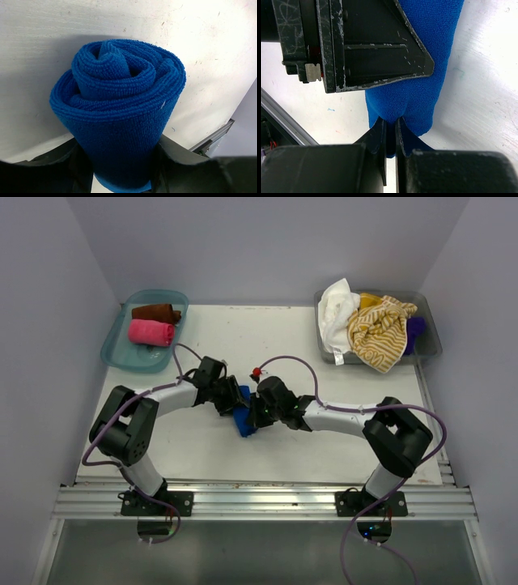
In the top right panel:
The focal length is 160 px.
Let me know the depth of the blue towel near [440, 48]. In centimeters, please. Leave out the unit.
13.1
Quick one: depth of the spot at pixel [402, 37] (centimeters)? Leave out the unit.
10.6
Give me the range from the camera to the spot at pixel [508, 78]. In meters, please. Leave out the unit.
0.139
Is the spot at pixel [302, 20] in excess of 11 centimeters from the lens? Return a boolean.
false
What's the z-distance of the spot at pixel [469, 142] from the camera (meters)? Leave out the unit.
0.165
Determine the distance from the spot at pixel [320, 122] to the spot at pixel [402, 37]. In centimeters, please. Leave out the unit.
22.9
